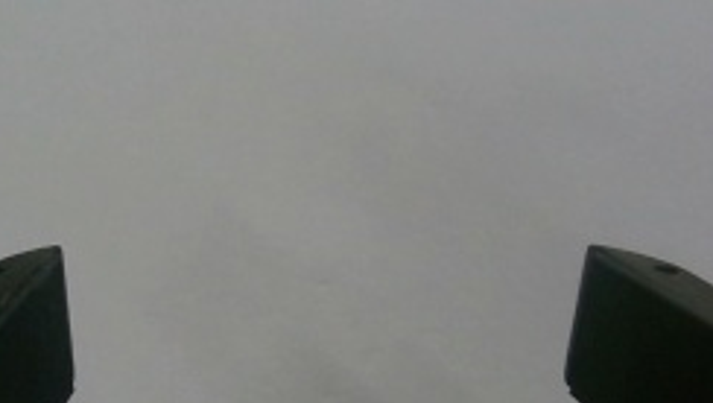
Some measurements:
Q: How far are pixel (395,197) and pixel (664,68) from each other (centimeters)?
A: 9.5
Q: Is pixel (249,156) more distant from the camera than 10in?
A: No.
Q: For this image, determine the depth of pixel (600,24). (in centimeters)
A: 22.6
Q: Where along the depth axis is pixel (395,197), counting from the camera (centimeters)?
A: 19.0
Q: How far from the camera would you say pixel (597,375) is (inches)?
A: 3.8
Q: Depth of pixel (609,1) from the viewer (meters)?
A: 0.232
